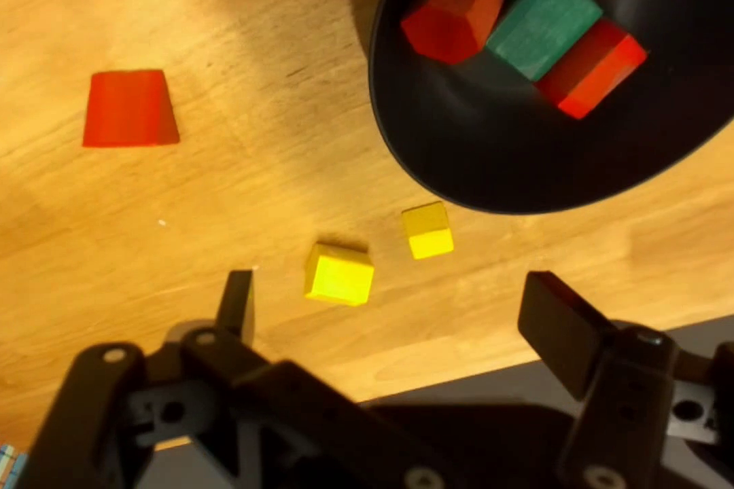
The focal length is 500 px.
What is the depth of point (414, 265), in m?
0.377
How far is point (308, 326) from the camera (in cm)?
42.7
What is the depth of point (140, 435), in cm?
11.0
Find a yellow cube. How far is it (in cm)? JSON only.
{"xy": [338, 279], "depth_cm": 34.2}
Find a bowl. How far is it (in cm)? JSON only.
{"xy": [483, 141], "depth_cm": 27.8}
